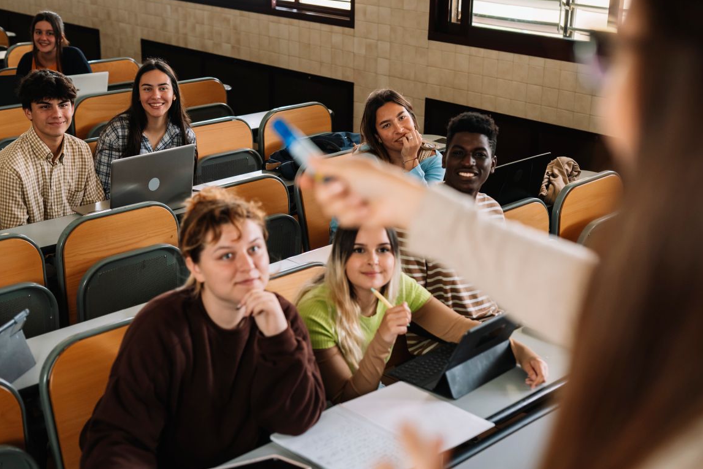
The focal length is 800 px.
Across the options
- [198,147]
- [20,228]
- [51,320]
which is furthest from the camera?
[198,147]

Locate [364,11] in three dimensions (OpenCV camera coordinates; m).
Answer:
(0.10, -1.77, 6.30)

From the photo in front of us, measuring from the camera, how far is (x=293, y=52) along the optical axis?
276 inches

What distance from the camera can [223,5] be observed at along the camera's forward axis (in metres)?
7.49

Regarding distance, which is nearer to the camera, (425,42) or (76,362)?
(76,362)

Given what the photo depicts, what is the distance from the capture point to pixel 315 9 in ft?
22.3

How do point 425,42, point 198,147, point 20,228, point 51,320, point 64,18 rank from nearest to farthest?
point 51,320, point 20,228, point 198,147, point 425,42, point 64,18

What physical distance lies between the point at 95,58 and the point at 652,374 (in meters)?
9.50

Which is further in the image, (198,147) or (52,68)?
(52,68)

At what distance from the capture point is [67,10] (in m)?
9.37

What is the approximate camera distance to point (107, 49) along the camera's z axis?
8.99m

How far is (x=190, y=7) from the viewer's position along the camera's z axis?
25.6 ft

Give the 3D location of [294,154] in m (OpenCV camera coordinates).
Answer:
(-0.07, -0.09, 0.91)

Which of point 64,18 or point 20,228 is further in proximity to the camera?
point 64,18

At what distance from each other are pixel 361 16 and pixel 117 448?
5.01 meters

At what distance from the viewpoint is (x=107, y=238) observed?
313 cm

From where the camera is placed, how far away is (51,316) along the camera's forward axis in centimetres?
286

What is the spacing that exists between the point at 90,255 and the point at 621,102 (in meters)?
2.91

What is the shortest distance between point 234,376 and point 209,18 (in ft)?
20.2

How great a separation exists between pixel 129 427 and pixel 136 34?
7.32 m

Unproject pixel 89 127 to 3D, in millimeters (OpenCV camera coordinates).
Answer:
(-1733, -709, 5273)

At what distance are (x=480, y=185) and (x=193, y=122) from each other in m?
2.96

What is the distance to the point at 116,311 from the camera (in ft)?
9.39
